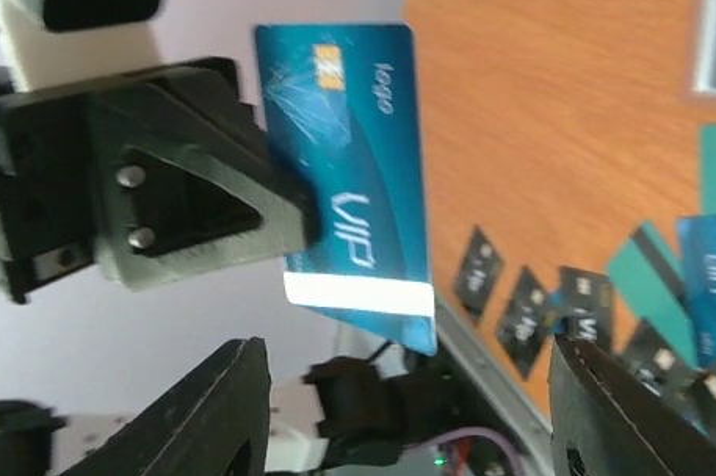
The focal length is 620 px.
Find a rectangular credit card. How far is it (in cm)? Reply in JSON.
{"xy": [340, 105], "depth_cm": 15.4}
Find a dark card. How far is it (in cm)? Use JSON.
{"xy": [480, 270], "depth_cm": 56.1}
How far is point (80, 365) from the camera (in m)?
0.779
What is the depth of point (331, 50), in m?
0.150
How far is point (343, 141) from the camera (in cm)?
15.7
